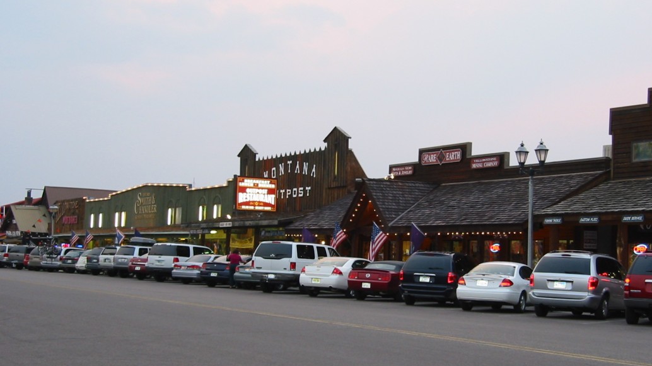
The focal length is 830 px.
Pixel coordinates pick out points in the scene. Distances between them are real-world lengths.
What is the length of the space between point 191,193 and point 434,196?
2838cm

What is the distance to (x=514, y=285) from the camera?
71.7 ft

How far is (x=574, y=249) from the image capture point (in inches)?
1186

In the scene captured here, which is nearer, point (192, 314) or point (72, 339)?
point (72, 339)

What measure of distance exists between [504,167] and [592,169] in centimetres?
445

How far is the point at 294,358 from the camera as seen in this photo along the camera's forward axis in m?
11.3

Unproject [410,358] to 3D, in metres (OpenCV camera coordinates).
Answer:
(1.20, 2.48, 11.59)

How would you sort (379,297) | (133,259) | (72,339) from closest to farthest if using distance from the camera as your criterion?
1. (72,339)
2. (379,297)
3. (133,259)

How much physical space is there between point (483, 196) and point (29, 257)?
31.7 m

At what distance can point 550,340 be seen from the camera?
1439 centimetres

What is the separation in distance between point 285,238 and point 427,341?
3456 centimetres

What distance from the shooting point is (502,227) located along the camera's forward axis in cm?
2944

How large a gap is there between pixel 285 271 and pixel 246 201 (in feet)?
63.4

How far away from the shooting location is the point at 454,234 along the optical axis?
33.3m

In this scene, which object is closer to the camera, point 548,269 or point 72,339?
point 72,339

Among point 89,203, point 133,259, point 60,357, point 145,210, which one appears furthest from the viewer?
point 89,203

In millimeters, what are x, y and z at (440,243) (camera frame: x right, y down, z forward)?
(4926, 2607, 35339)

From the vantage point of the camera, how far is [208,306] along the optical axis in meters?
20.7

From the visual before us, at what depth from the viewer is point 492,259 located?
112ft

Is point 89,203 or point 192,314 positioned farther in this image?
point 89,203

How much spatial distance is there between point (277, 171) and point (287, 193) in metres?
1.93

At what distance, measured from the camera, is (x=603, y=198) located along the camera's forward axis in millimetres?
27121

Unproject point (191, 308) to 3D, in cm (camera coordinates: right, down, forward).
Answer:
(-322, 302, 1984)
